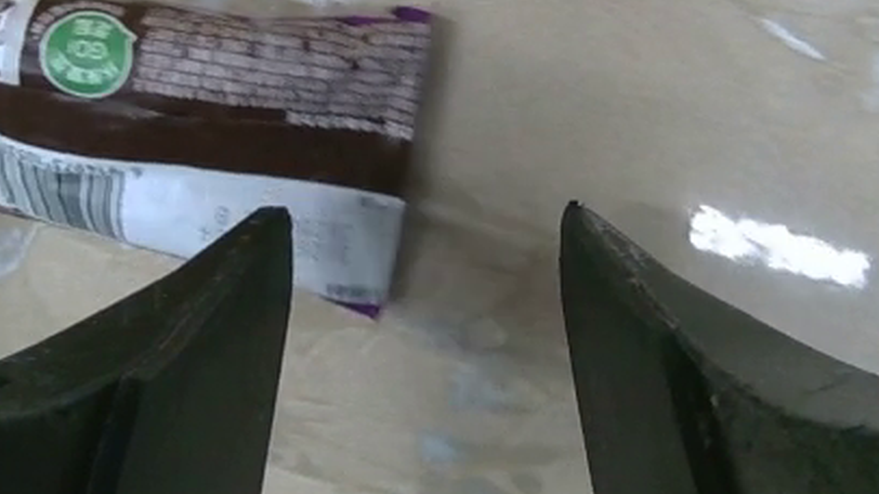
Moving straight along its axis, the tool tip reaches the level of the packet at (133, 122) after 0.017m.
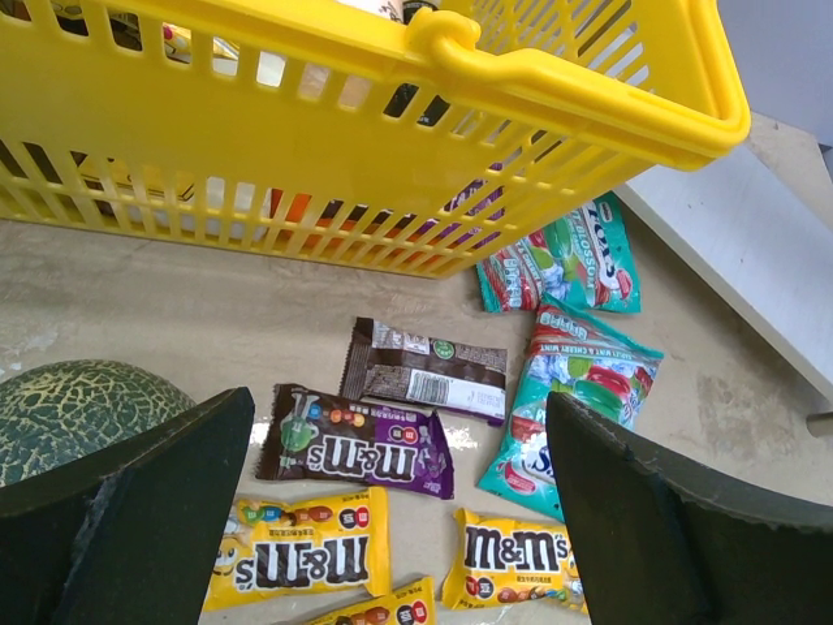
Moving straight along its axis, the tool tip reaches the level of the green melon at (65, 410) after 0.022m.
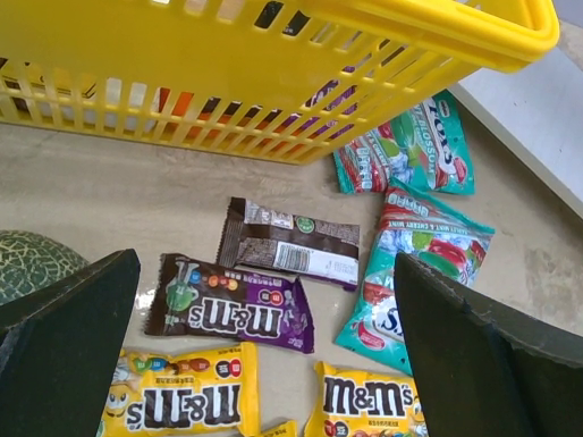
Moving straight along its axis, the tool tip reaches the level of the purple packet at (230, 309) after 0.074m.
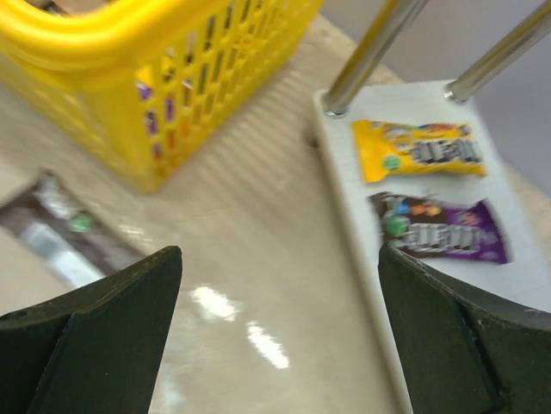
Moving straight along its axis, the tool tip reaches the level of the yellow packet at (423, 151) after 0.166m.
